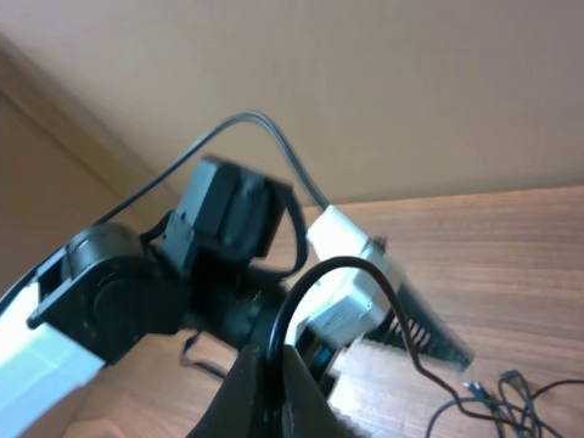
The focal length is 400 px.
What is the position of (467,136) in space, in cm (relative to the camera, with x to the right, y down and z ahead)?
(25.6, -12.0, 58.9)

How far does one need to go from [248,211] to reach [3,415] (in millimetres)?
188

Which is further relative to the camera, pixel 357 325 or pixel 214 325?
pixel 214 325

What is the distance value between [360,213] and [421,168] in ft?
0.50

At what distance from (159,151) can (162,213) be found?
19.5 centimetres

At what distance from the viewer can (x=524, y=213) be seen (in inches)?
23.06

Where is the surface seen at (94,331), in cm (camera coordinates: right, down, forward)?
(-11.6, 6.6, 22.4)

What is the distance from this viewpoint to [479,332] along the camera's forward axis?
514 mm

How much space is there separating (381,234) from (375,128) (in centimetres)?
18.9

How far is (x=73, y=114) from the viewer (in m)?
0.90

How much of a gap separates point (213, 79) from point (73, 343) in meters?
0.56

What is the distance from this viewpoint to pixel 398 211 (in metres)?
0.73

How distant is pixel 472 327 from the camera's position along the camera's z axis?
523 millimetres

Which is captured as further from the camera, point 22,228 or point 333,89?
point 22,228

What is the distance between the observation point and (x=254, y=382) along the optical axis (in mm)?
72

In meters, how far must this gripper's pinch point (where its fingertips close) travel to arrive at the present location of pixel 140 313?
0.17

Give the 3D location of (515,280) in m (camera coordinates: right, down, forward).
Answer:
(0.293, 0.081, 0.532)

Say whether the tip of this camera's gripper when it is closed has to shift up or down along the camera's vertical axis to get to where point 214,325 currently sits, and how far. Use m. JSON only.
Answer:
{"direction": "down", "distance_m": 0.038}

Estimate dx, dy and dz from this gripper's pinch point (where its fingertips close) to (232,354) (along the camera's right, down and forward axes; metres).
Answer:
(-0.104, 0.216, 0.630)

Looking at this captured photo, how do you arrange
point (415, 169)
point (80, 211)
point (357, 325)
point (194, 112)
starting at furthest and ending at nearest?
point (80, 211)
point (194, 112)
point (415, 169)
point (357, 325)

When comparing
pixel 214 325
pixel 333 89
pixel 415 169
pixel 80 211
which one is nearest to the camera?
pixel 214 325

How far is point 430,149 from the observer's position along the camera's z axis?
632mm

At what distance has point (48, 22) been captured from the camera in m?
0.72

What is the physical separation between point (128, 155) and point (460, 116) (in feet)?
2.57

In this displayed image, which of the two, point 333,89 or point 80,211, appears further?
point 80,211

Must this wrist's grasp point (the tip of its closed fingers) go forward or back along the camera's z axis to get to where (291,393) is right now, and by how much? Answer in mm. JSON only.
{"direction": "back", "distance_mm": 27}

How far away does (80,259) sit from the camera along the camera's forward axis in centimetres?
22.6
